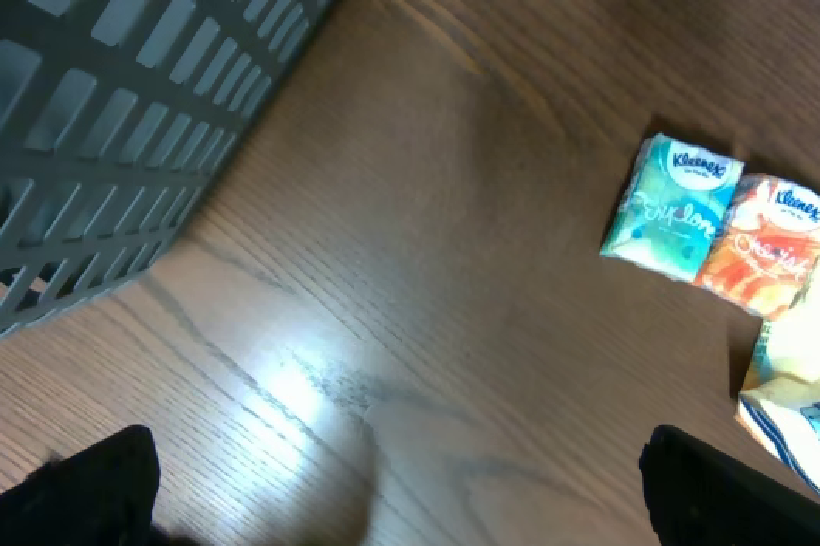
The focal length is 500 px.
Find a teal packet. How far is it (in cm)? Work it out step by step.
Position in the image: (664, 232)
Endpoints: (651, 268), (694, 146)
Apparent span = sqrt((694 - 651)^2 + (268 - 146)^2) = 129 px
True span ≈ 7.3 cm
Depth = focal length * true span / apparent span = 500 * 7.3 / 129 = 28.3 cm
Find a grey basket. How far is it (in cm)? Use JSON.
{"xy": [79, 102], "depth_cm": 15.2}
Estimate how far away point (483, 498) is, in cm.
34.1
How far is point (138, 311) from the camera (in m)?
0.334
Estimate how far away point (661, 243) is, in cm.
28.5
